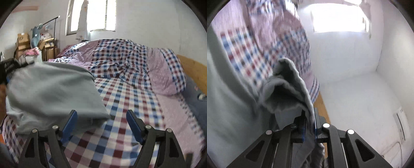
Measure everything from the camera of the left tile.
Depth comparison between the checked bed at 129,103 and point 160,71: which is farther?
point 160,71
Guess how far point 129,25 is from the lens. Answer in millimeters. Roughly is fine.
861
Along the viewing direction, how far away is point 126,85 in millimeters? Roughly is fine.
532
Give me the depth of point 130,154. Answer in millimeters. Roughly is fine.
154
